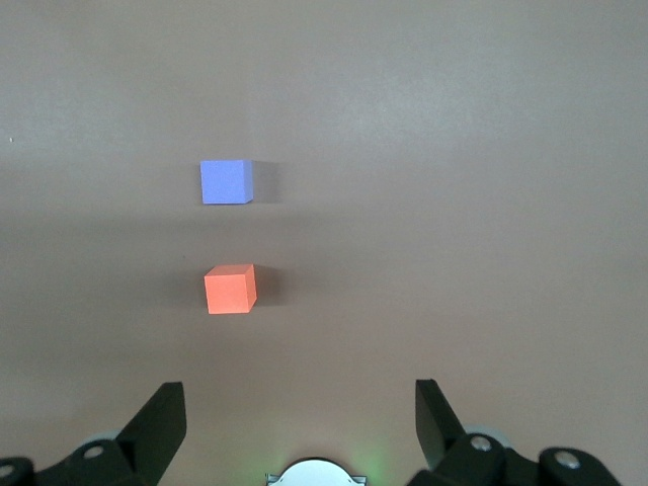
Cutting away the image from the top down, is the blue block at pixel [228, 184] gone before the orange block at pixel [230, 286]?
Yes
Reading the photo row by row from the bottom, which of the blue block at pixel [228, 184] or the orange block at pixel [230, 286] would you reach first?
The orange block
